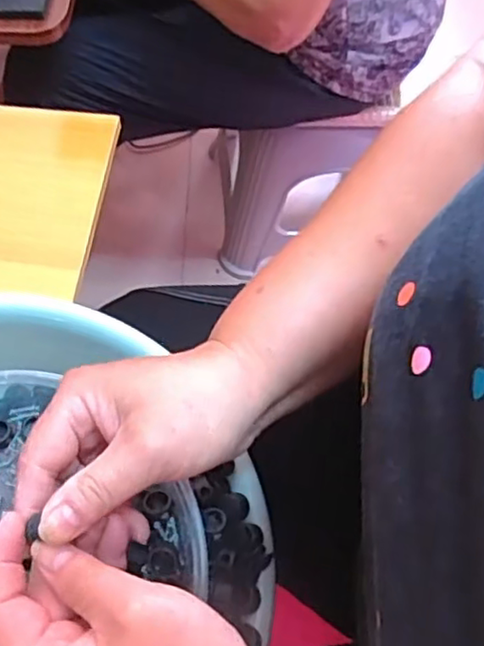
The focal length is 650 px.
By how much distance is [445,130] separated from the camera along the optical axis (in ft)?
1.119

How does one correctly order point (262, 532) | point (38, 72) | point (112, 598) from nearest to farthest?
point (112, 598), point (262, 532), point (38, 72)

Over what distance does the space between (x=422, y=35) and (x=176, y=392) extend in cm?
64.7

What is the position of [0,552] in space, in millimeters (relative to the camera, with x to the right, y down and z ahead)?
(-102, 97, 261)

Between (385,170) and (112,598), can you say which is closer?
(112,598)

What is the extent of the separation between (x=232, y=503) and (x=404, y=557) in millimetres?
202

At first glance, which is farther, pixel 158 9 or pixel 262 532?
pixel 158 9

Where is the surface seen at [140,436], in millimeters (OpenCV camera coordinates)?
(-44, 48, 273)

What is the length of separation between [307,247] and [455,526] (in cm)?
17.3

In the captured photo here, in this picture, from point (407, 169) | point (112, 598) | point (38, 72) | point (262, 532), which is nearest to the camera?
point (112, 598)

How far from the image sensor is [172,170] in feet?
4.359

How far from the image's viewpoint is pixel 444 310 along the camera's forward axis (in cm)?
22.2

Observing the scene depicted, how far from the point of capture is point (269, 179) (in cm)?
101.3

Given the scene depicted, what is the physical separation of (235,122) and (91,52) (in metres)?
0.194

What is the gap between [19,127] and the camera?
0.606 metres

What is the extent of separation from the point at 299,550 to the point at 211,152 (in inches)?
36.48

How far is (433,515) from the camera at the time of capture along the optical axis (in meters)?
0.197

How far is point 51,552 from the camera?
263 millimetres

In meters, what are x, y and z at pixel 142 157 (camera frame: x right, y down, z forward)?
(-0.198, -0.322, 1.280)

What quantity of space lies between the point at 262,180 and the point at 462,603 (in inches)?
35.40

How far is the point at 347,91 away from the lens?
79.4 centimetres

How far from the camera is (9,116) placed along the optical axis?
611 millimetres

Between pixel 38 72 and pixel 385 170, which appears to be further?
pixel 38 72
